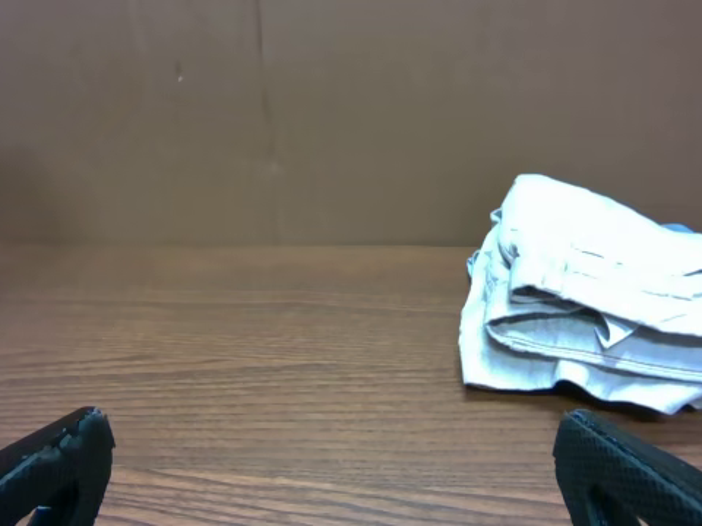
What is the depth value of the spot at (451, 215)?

61.7 cm

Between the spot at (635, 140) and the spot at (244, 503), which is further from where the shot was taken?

the spot at (635, 140)

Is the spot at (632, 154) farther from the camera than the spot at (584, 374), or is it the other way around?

the spot at (632, 154)

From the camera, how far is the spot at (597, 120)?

55.4 cm

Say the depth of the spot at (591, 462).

8.4 cm

